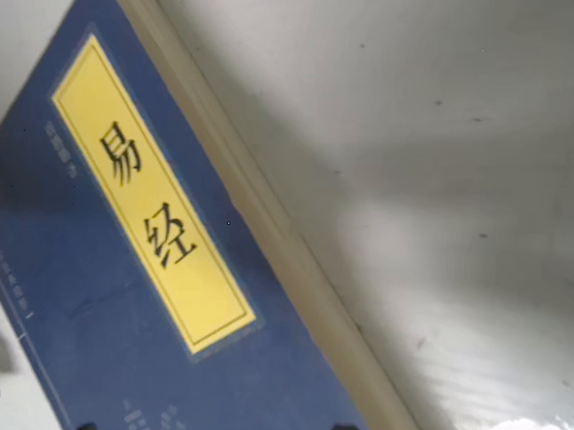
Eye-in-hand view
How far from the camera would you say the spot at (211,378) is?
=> about 144 millimetres
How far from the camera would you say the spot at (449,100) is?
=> about 122 millimetres
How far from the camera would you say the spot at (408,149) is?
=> about 128 millimetres
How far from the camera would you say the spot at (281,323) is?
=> about 131 millimetres
